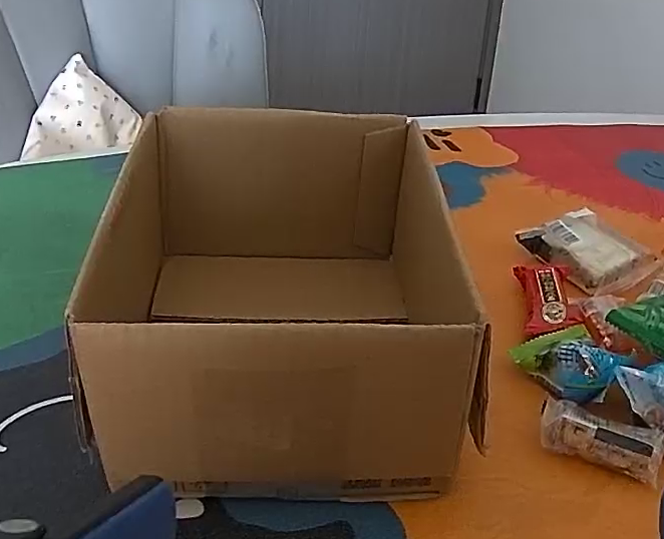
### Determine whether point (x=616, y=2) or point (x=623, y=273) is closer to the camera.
Point (x=623, y=273)

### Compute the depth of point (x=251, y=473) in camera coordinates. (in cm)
29.0 cm

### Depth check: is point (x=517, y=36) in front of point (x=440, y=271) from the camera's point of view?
No

